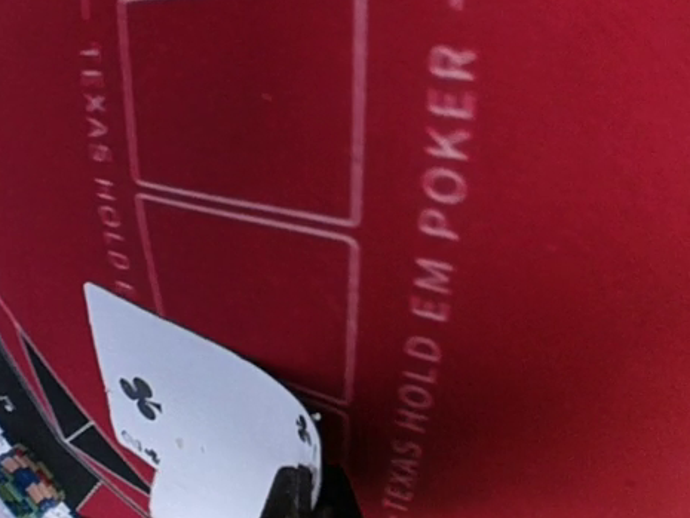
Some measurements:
**The face-up club card located at (202, 413) nearer to the lens than the mat located at (582, 251)? Write 1 for yes and 0 for no.**
0

**Report the depth value at the spot at (144, 55). Answer in a sentence.**
Relative to the camera, the spot at (144, 55) sits at a depth of 7.7 centimetres.

**Estimate the distance between the camera and the spot at (247, 336). Answer in a sentence.**
Along the camera's viewing axis, the spot at (247, 336) is 9.6 centimetres out.

**dist the face-up club card located at (202, 413) to the mat located at (582, 251)? Answer in a sentence.**
The mat located at (582, 251) lies at a distance from the face-up club card located at (202, 413) of about 8.5 centimetres.

**distance from camera to the spot at (353, 212)? Answer in a sentence.**
Measured from the camera, the spot at (353, 212) is 7.4 centimetres away.

**Seen from the camera, which is farther off, the spot at (55, 144) or the spot at (511, 342)? Answer in a sentence.**
Looking at the spot at (55, 144) and the spot at (511, 342), the one further back is the spot at (55, 144).

**What's the z-distance of the spot at (373, 420) from the camera? Tell me briefly.**
The spot at (373, 420) sits 9.2 centimetres from the camera.

**what's the real distance the spot at (373, 420) to the spot at (511, 342)
Answer in a sentence.**
The 3D distance between the spot at (373, 420) and the spot at (511, 342) comes to 3.3 centimetres.

